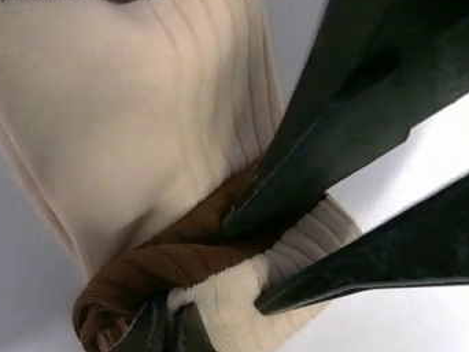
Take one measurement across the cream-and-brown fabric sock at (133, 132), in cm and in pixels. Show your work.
Physical size: about 8.0 cm
Edges: (20, 176), (275, 79)
Size in the image = sqrt((275 - 20)^2 + (176 - 79)^2) = 273 px
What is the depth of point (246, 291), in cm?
15.0
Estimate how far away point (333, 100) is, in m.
0.112
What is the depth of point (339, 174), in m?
0.158
